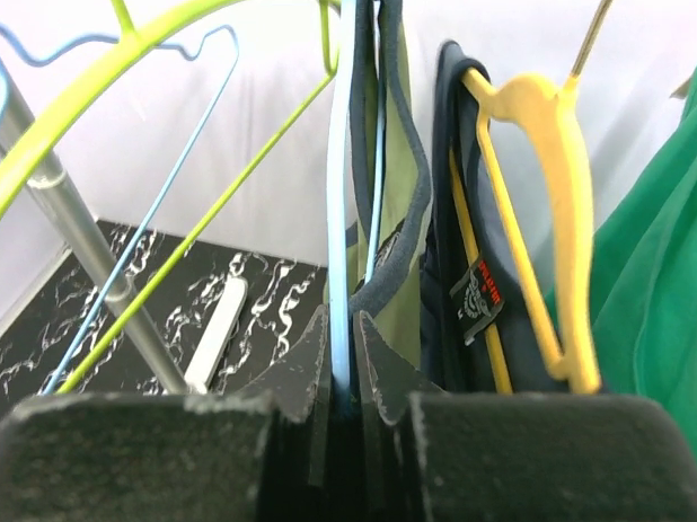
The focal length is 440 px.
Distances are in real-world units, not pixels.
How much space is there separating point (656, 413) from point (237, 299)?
0.63 metres

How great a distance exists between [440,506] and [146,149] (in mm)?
642

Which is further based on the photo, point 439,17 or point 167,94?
point 167,94

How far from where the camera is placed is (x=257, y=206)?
0.63 meters

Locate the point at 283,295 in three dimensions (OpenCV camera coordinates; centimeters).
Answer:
(-9.7, 5.2, 66.1)

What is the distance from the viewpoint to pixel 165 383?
0.48 meters

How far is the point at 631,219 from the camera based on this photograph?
26.2 cm

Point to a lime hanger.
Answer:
[155,43]

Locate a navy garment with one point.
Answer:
(470, 268)

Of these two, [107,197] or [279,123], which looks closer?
[279,123]

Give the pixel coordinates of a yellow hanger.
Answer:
(537, 157)

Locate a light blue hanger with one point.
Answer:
(342, 157)

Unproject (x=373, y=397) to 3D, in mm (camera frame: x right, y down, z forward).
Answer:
(4, 24, 77)

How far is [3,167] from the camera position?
14.8 centimetres

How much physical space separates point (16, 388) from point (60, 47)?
1.392ft

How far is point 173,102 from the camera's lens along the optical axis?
0.51 meters

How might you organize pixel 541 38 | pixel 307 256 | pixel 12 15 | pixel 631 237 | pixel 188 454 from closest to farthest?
1. pixel 188 454
2. pixel 631 237
3. pixel 541 38
4. pixel 12 15
5. pixel 307 256

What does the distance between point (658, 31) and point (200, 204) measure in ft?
1.85

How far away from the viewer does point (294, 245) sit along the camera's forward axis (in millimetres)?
677

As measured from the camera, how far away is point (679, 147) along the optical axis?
225mm

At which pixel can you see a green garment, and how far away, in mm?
[651,268], 252 mm

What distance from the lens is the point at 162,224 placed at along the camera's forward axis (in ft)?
2.36
